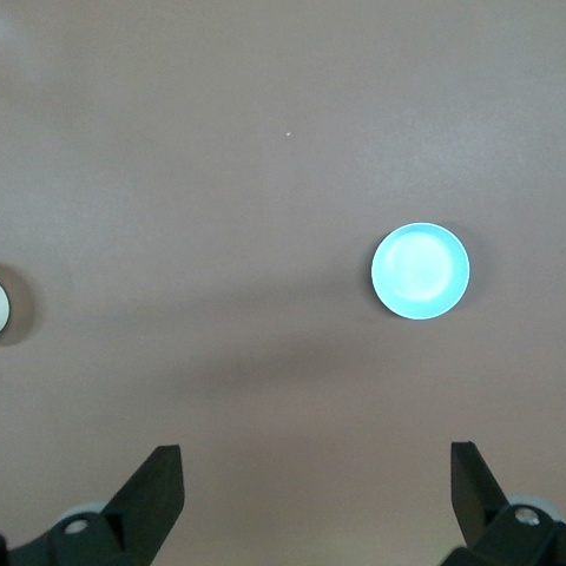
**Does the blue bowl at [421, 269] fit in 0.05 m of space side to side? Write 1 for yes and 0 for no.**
0

